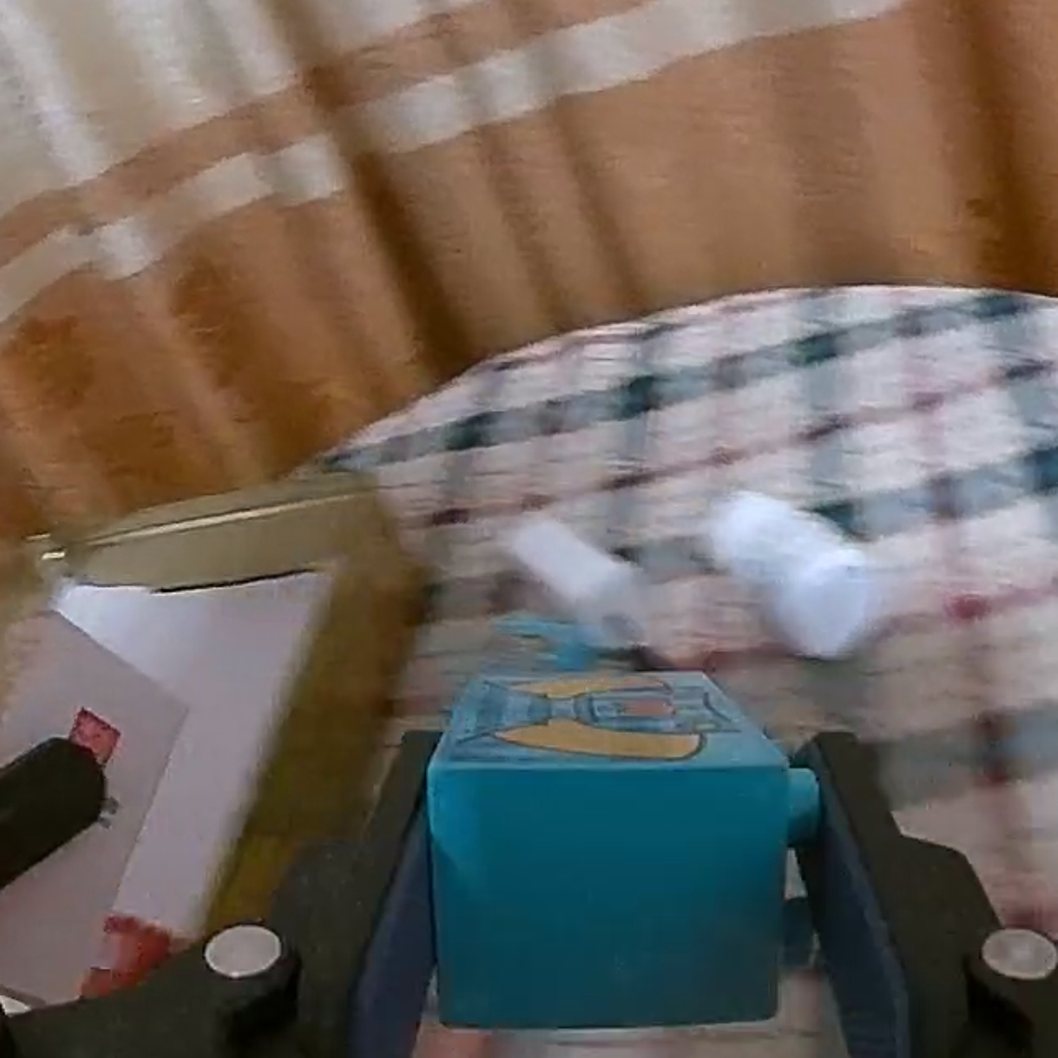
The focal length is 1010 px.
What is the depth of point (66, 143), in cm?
50.0
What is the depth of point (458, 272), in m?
0.564
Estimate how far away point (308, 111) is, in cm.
50.4
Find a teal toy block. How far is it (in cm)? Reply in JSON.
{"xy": [614, 821], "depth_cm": 9.8}
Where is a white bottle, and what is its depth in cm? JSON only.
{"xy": [816, 578], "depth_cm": 28.1}
